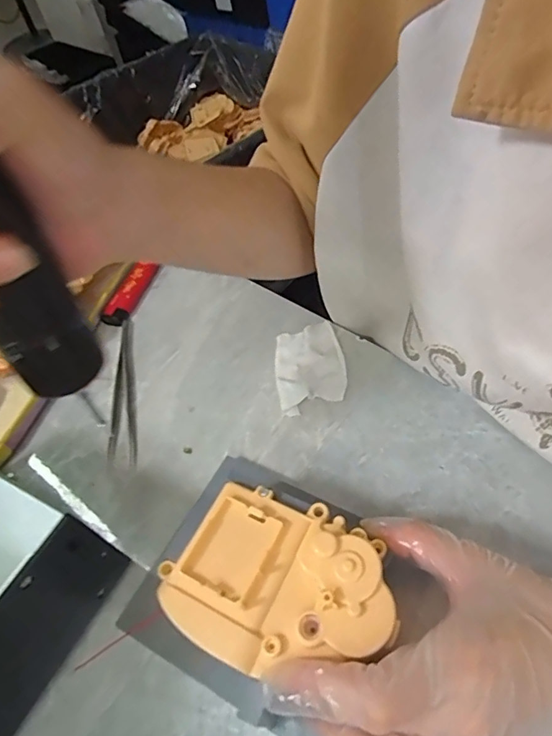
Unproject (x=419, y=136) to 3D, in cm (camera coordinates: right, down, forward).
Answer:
(6.6, -10.5, 21.5)

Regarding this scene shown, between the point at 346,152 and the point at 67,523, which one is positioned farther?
the point at 346,152

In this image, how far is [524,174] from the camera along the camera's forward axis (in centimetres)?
18.9

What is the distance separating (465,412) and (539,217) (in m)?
0.153

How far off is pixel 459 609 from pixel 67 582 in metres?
0.180

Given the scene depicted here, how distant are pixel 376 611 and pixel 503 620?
1.97 inches

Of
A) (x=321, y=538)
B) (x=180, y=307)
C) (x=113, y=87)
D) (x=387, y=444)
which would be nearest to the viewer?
(x=321, y=538)

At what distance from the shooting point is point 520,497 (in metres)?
0.273

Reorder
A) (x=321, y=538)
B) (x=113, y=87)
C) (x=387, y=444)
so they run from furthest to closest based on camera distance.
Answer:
1. (x=113, y=87)
2. (x=387, y=444)
3. (x=321, y=538)

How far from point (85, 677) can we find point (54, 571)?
7.2 centimetres

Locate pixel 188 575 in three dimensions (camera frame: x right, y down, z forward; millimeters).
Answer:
(-38, 92, 216)

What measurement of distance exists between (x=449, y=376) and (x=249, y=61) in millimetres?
864

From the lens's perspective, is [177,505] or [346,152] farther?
[177,505]

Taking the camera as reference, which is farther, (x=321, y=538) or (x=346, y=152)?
(x=346, y=152)

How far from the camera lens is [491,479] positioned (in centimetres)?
28.3

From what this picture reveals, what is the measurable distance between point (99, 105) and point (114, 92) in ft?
0.122

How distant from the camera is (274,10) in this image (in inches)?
57.09

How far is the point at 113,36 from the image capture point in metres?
2.050

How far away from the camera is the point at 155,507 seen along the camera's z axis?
302 mm

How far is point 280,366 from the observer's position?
13.74 inches

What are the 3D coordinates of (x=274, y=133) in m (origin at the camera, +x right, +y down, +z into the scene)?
(0.000, -0.143, 0.293)

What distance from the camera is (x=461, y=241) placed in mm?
226

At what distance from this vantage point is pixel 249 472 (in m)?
0.303
